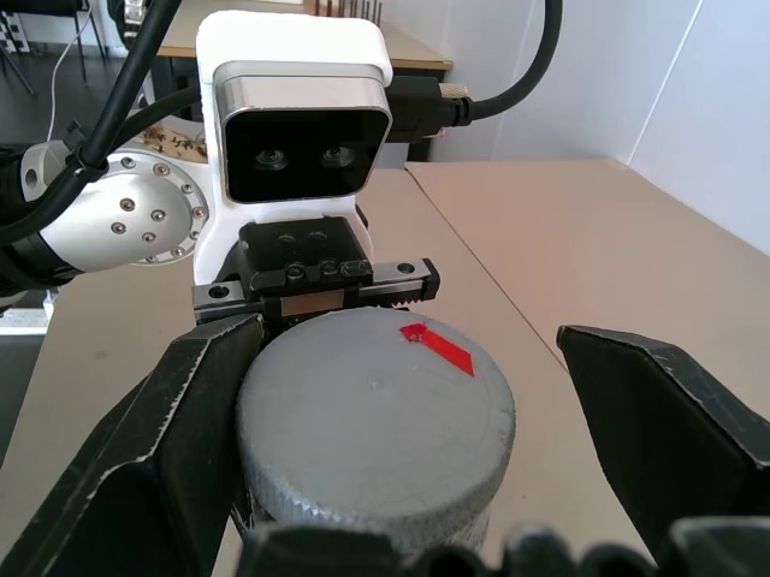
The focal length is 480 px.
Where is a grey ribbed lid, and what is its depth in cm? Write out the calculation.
Location: (367, 433)
Edges: (242, 392), (508, 455)
Apparent size = √((508 − 242)² + (455 − 392)²) = 273 px
True size ≈ 4.4 cm
Distance from the camera = focal length × true size ÷ apparent size = 480 × 4.4 ÷ 273 = 7.7 cm
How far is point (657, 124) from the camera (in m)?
0.754
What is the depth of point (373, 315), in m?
0.101
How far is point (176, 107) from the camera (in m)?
0.153
